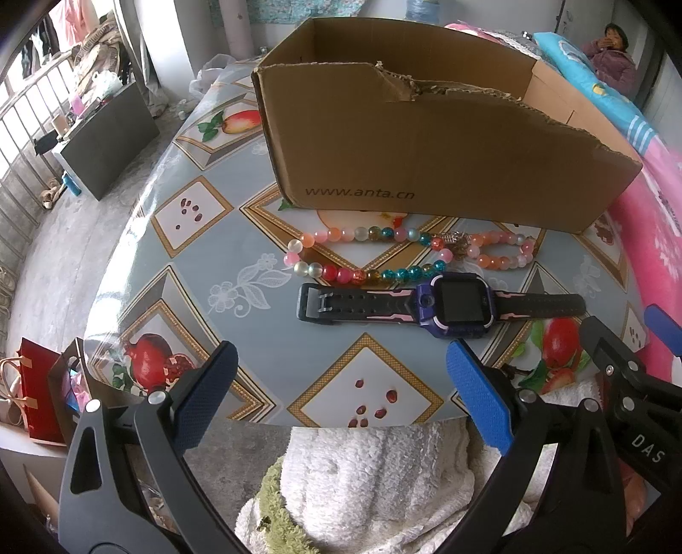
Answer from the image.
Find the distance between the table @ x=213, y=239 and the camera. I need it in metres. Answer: 0.183
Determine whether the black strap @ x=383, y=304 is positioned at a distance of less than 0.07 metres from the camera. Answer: nope
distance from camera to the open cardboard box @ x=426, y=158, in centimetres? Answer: 14.8
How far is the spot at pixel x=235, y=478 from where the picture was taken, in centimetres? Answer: 45.0
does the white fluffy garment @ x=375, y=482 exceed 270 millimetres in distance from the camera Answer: nope
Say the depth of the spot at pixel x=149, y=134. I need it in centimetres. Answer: 102.4
